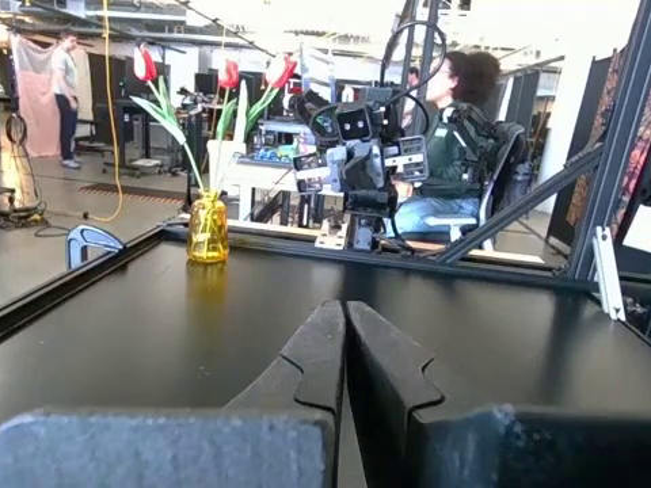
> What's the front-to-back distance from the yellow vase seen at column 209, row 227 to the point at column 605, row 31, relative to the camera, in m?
2.86 meters
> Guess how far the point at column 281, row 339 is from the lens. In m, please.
0.48 meters
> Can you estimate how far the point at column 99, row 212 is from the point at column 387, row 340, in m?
4.40 meters
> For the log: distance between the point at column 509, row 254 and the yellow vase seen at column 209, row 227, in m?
0.56 meters
